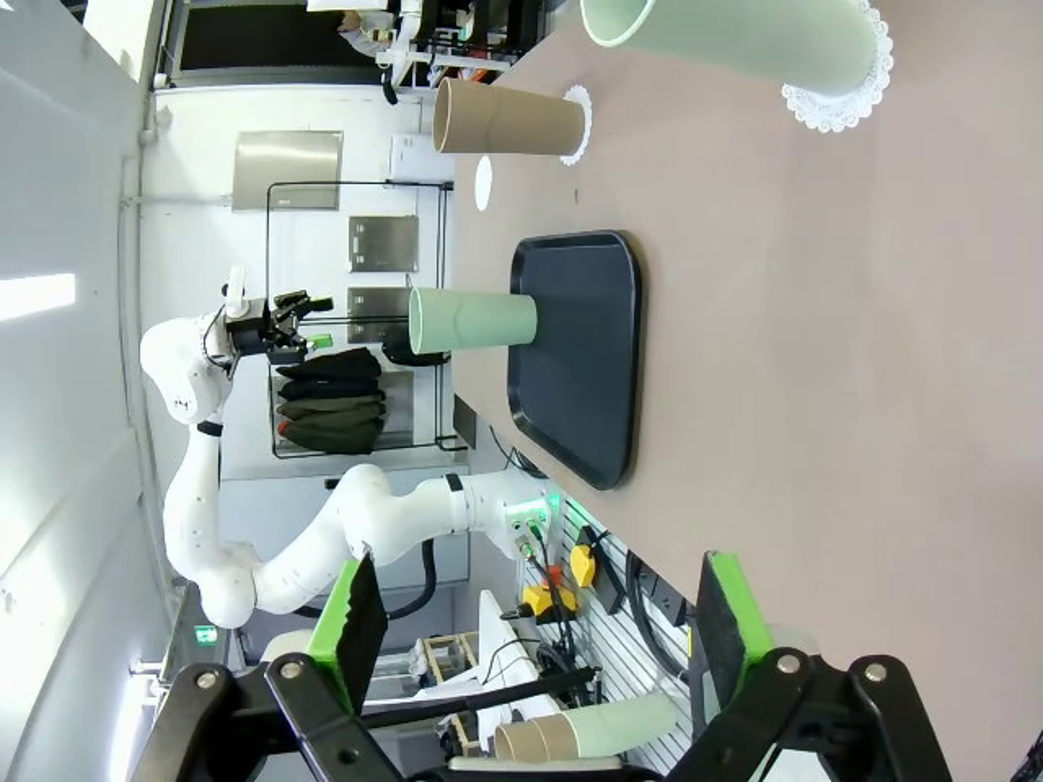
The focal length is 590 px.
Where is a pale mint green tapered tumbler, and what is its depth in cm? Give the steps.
Location: (447, 318)
Endpoints: (473, 292), (473, 347)
Span in the image = 347 − 292 = 55 px
Actual span ≈ 7.1 cm
Depth = focal length × actual span / span in the image = 590 × 7.1 / 55 = 76.2 cm
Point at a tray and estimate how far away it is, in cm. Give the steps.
Location: (574, 378)
Endpoints: (570, 469), (578, 236)
Span in the image = √((578 − 570)² + (469 − 236)²) = 233 px
Actual span ≈ 26.4 cm
Depth = focal length × actual span / span in the image = 590 × 26.4 / 233 = 66.8 cm
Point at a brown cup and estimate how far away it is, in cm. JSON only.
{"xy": [479, 118], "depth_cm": 56.2}
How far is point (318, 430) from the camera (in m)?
4.09
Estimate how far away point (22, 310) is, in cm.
200.5
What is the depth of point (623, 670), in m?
0.89
